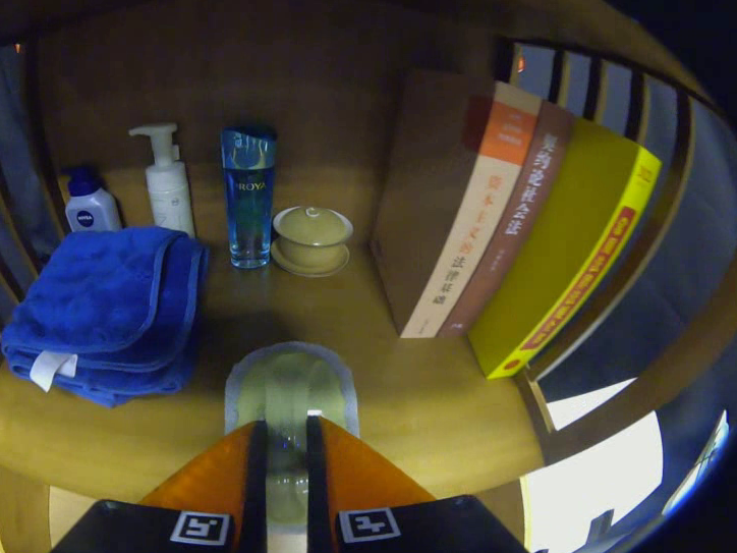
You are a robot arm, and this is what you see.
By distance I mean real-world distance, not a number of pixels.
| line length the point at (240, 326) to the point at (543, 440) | 33.8 centimeters. |
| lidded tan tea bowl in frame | Yes. |
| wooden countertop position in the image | (426, 403) |
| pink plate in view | No. |
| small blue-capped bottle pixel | (91, 203) |
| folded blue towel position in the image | (105, 312) |
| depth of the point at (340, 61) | 28.3 centimeters. |
